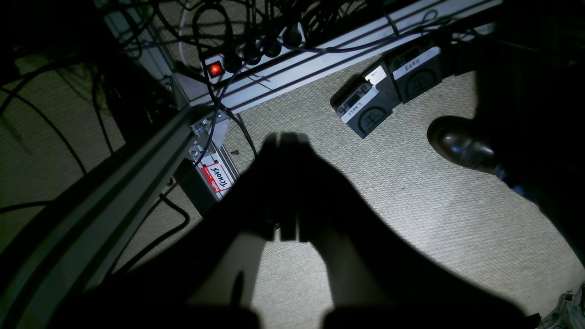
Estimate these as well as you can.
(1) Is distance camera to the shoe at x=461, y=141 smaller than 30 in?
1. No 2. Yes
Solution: 2
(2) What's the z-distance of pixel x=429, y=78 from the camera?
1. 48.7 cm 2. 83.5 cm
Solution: 1
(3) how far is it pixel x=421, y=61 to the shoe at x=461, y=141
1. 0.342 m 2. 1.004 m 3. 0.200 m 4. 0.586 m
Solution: 3
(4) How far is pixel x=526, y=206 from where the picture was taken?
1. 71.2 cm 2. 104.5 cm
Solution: 1
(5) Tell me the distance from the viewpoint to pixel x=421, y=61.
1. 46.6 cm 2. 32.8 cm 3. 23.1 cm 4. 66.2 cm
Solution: 1
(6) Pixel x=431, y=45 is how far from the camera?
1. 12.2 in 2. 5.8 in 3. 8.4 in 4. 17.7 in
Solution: 4
